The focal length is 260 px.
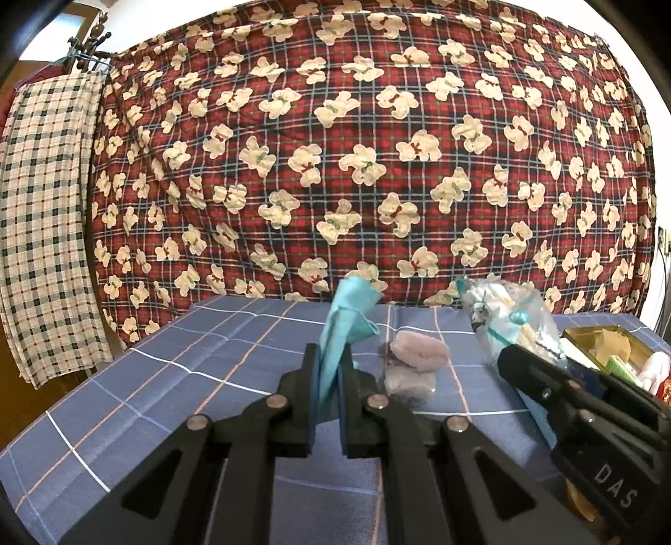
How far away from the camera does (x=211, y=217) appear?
0.469m

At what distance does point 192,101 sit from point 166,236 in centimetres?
33.3

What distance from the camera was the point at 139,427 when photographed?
0.556 feet

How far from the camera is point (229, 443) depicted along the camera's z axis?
0.063 metres

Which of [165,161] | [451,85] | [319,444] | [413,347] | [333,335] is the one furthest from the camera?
[165,161]

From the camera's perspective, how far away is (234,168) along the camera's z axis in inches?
16.70

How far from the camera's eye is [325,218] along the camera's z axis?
0.433 meters

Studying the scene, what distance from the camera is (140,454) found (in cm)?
14.1

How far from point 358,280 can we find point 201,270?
531mm

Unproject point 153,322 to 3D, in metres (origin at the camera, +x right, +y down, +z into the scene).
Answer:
(-0.497, 0.102, 0.603)

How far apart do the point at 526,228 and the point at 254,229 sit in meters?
0.526

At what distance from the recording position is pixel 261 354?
1.057 feet

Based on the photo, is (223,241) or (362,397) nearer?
(362,397)

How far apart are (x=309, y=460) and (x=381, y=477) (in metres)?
0.058

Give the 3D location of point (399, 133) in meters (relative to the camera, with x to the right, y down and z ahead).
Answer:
(0.118, -0.256, 0.361)

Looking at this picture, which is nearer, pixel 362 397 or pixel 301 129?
pixel 362 397

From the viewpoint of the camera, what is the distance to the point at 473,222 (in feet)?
1.283
